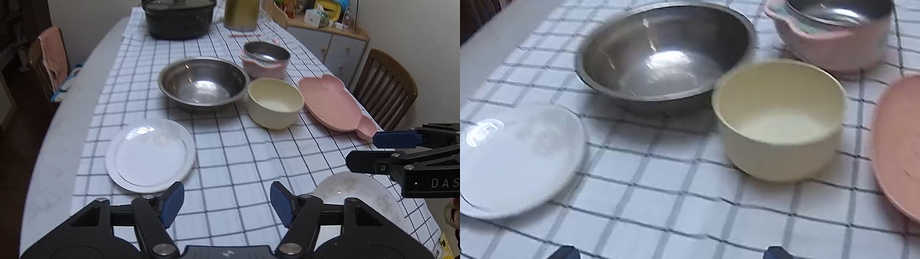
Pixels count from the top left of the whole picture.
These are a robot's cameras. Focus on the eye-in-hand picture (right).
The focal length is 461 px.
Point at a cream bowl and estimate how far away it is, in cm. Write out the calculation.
Pixel: (777, 115)
Opposite edges: (713, 110), (841, 131)
Size in pixels = √((841 - 713)² + (131 - 110)²) = 130 px
Actual size ≈ 10.5 cm
Depth = focal length · actual size / size in pixels = 461 · 10.5 / 130 = 37.2 cm
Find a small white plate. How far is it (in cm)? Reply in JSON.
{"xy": [514, 159], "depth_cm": 43.4}
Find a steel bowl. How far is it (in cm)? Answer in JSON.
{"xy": [663, 53], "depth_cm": 52.2}
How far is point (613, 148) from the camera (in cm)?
43.2
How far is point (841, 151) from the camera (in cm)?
38.9
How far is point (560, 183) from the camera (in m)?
0.395
